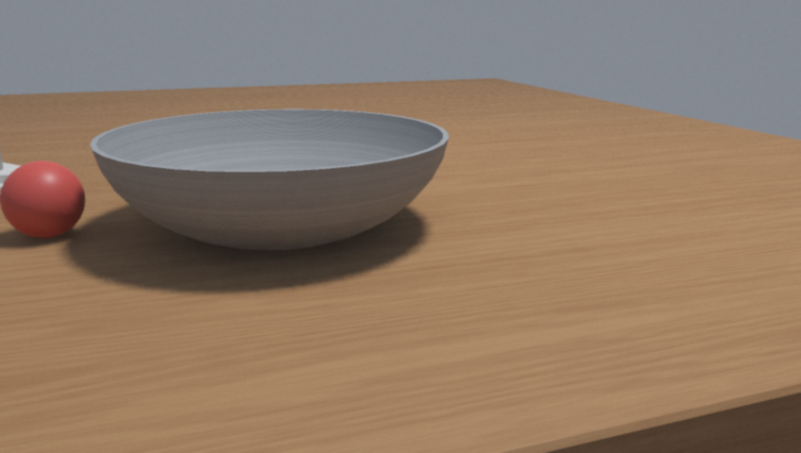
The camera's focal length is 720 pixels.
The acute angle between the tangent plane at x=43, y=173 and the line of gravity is 56°.
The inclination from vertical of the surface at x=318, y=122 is 14°.
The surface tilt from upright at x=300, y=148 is 39°.
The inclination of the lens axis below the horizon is 17°.
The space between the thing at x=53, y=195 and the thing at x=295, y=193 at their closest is 1.9 centimetres.
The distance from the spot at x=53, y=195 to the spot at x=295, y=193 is 15.0 centimetres.
